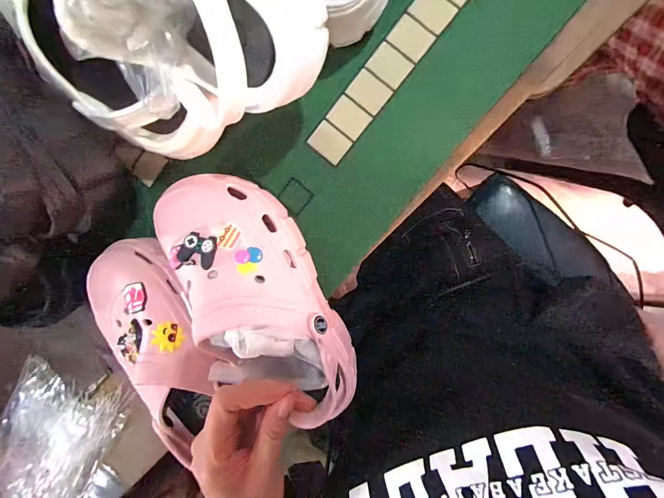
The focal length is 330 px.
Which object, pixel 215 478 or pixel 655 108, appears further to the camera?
pixel 655 108

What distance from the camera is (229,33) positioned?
0.656ft

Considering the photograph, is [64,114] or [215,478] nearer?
[215,478]

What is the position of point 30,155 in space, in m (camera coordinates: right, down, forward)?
(-0.240, -0.074, 0.266)

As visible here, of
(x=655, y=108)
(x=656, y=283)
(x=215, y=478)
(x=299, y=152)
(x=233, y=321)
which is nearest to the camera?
(x=215, y=478)

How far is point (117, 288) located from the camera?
1.011ft

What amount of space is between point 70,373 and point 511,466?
48.2 centimetres

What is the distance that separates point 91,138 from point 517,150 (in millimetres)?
985

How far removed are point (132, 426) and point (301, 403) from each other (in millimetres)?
316

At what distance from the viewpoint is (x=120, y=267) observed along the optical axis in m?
0.31

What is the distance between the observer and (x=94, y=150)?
32.1 centimetres

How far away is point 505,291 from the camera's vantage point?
0.40 metres

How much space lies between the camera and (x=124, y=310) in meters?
0.31

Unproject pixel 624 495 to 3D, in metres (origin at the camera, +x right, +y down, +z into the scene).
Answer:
(0.140, 0.118, 0.160)

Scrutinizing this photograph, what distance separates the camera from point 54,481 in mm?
413

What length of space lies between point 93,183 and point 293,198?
0.18m

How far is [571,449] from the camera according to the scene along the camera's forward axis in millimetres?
185

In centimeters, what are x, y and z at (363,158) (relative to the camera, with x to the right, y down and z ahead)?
(3.2, -9.3, 34.4)

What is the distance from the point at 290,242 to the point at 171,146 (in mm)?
140

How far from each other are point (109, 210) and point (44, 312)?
0.14 meters

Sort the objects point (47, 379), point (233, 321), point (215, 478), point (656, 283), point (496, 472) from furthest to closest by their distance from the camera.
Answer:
point (656, 283) > point (47, 379) > point (233, 321) > point (215, 478) > point (496, 472)

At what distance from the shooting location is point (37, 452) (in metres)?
0.41

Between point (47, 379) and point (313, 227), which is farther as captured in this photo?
point (47, 379)
